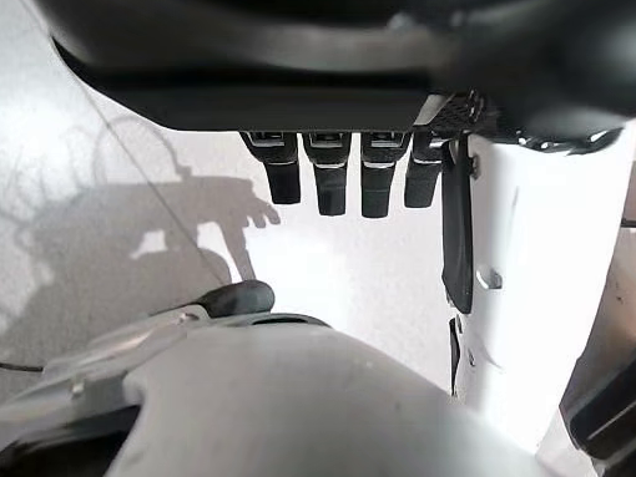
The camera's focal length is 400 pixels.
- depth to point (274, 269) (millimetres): 598
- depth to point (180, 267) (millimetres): 581
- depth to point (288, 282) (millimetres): 600
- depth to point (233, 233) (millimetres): 591
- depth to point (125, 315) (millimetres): 570
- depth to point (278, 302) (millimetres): 598
